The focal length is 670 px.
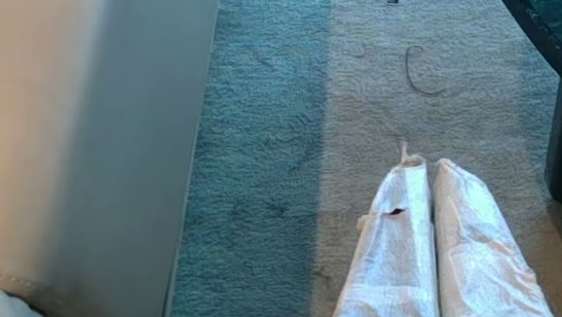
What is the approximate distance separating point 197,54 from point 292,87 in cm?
29.2

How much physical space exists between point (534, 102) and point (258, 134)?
39.4 cm

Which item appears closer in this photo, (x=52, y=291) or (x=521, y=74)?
(x=52, y=291)

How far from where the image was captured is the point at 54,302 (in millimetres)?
418

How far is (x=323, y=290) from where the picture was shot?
801 mm

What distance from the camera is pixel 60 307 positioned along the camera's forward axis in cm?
42.7

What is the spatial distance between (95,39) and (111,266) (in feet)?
0.512

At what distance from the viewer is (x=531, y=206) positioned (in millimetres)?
828

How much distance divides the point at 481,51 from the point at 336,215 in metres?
0.346

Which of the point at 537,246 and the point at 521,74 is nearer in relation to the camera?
the point at 537,246

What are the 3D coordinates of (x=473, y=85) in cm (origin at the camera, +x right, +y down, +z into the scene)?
(27.8, -10.4, 94.7)

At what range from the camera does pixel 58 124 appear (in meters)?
0.440

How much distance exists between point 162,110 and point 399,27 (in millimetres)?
539

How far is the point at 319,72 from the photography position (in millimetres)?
997

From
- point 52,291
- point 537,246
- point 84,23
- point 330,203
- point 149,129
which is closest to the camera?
point 52,291

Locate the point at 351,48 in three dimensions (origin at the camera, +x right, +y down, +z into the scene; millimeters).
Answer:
(109, -162, 1014)

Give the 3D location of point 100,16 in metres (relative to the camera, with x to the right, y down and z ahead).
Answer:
(-0.122, -0.096, 0.487)

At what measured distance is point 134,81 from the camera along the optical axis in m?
0.536

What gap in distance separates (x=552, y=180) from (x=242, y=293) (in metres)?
0.406

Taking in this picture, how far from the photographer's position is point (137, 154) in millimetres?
534

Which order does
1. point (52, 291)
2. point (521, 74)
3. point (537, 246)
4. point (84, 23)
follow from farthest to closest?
1. point (521, 74)
2. point (537, 246)
3. point (84, 23)
4. point (52, 291)

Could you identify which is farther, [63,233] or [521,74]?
[521,74]

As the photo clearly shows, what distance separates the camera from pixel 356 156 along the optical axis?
35.74 inches
